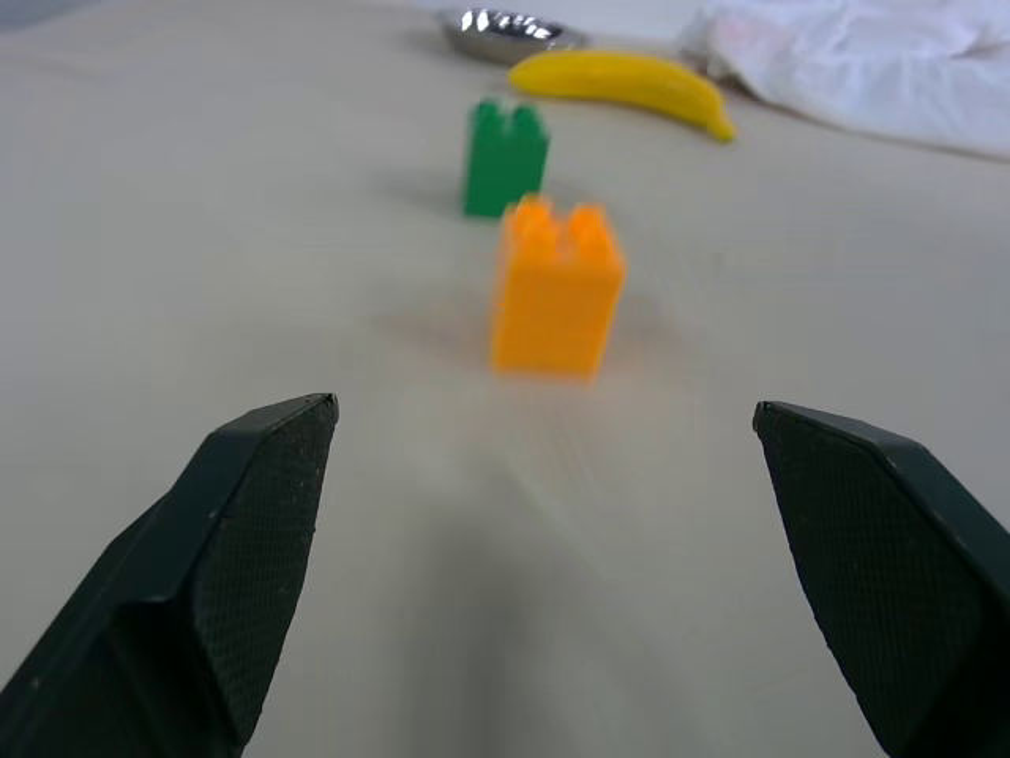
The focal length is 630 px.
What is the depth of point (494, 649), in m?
0.12
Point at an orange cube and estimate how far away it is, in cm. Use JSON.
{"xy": [556, 285], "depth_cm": 18.0}
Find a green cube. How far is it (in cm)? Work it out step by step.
Pixel: (505, 155)
Opposite edges: (466, 157), (545, 163)
Size in pixels = √((545 − 466)² + (163 − 157)²) = 79 px
Real size ≈ 3.4 cm
Depth = focal length × real size ÷ size in pixels = 630 × 3.4 ÷ 79 = 27.1 cm
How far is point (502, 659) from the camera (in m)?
0.12
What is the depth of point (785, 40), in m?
0.58
